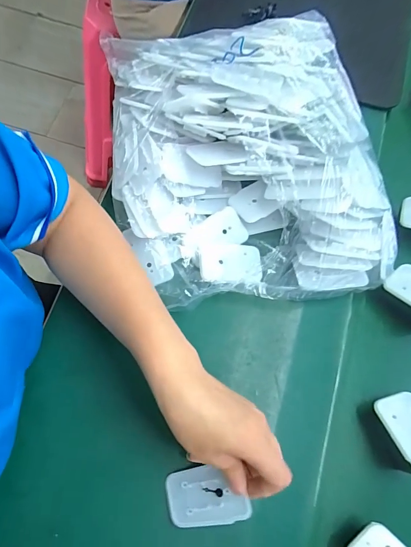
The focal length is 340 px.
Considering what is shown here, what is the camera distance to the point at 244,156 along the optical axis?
38.0 centimetres

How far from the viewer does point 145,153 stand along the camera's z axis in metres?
0.370

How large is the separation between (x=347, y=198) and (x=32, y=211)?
0.288 metres

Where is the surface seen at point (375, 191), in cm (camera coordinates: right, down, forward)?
(16.4, -7.8, 38.7)

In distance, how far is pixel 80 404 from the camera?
0.978 ft

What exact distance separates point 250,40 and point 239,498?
44.1 cm

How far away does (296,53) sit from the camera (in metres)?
0.405

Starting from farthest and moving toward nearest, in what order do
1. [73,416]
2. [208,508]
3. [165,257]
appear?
1. [165,257]
2. [73,416]
3. [208,508]

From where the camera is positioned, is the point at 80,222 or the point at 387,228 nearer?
the point at 80,222

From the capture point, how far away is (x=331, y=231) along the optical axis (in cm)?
36.7

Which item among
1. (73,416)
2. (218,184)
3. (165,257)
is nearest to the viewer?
(73,416)

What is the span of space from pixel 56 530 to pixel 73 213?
10.76 inches

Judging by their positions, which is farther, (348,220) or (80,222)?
(348,220)

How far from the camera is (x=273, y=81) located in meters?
0.380

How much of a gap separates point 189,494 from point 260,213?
0.286 m

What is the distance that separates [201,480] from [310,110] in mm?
362

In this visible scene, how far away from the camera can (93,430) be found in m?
0.294

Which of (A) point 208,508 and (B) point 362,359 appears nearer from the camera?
(A) point 208,508

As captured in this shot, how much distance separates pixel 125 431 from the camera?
0.986ft

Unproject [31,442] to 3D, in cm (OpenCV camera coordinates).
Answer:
(-16.1, 15.6, 27.2)

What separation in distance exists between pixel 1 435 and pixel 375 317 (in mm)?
386

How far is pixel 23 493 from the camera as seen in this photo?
253mm

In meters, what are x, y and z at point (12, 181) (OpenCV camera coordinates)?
(-0.136, -0.064, 0.227)
